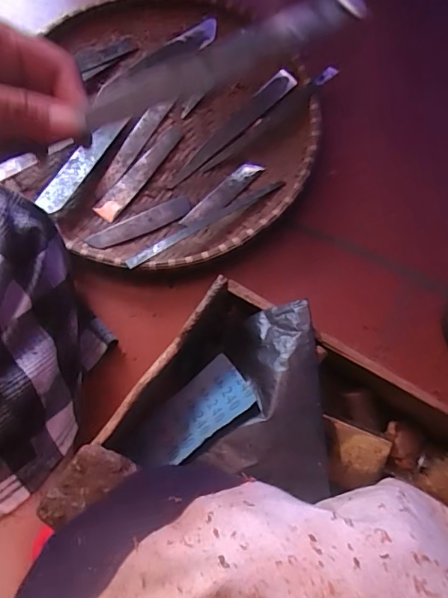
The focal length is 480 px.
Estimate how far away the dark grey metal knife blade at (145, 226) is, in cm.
50.5
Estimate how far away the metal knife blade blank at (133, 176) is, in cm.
52.2
